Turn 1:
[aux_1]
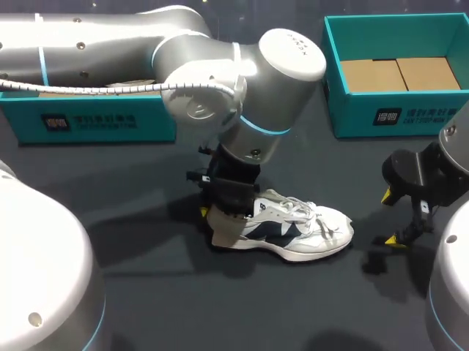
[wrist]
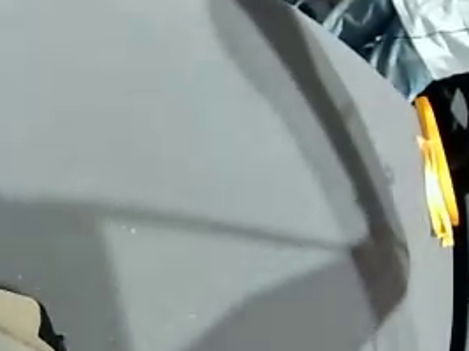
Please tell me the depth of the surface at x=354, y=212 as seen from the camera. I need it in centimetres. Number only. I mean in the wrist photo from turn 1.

36.4

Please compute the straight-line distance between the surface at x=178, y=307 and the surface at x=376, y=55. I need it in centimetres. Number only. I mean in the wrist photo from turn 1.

116.8

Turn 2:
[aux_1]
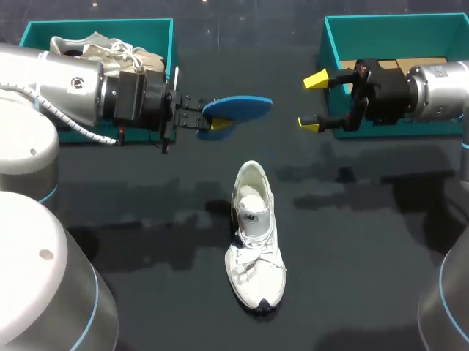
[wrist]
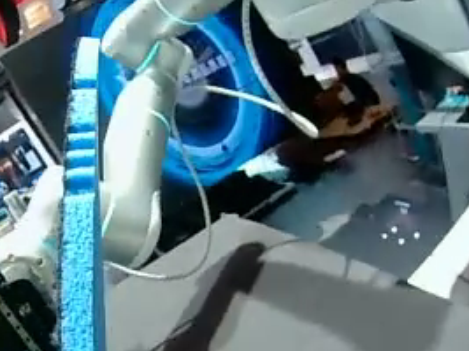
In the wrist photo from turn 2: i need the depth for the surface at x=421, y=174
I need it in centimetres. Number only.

263.3

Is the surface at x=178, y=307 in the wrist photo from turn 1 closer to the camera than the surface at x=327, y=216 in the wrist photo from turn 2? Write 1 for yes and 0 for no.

1

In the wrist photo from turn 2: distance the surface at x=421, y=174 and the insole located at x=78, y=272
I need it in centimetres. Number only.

296.8

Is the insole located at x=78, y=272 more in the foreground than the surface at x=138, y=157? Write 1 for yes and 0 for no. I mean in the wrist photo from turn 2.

1

